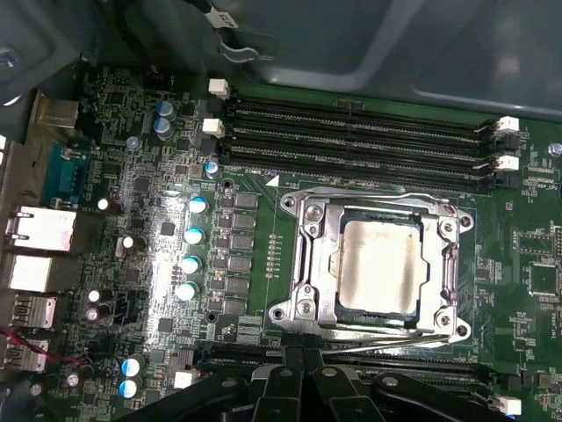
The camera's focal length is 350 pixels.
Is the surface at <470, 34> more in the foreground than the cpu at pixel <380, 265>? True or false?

True

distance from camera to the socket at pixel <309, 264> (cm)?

Around 17.2 cm

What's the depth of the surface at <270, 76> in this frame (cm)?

Around 18.6 cm

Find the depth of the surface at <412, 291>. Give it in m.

Around 0.172 m

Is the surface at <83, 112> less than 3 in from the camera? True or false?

False

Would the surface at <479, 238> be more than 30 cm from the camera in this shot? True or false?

False

